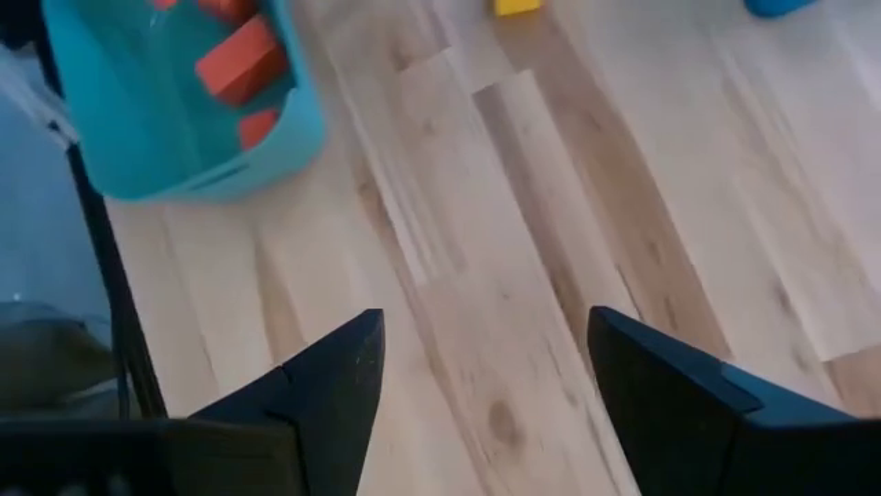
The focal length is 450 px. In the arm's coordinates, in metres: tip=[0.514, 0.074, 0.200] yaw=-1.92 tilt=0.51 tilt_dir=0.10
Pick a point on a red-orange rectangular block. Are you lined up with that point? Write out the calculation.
Red-orange rectangular block: pixel (242, 66)
Where the gripper would land: (533, 303)
Gap right in the image ≈ -0.194 m
Gap up in the image ≈ 0.164 m
Image right, in the arm's axes = (cos(yaw), sin(yaw)) = (cos(-1.92), sin(-1.92)) = (-0.342, -0.940)
Image up, in the arm's axes = (-sin(yaw), cos(yaw)) = (0.940, -0.342)
Move = gap right × image right + gap up × image up = -0.194 × (-0.342, -0.940) + 0.164 × (0.940, -0.342) = (0.221, 0.126) m
Goal = tip + move = (0.514, 0.074) + (0.221, 0.126) = (0.735, 0.200) m
Distance to move = √(0.221² + 0.126²) = 0.254 m
Lined up (within 0.02 m)? 0.254 ≥ 0.02, so no
